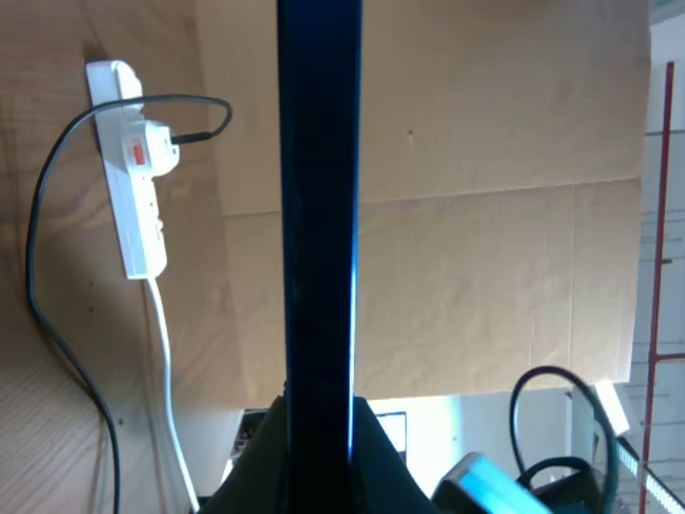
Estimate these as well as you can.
pixel 10,192 distance from lens (inches): 11.7
viewer distance to pixel 461,89 (inches): 32.8
pixel 574,152 z-depth (inches): 33.7
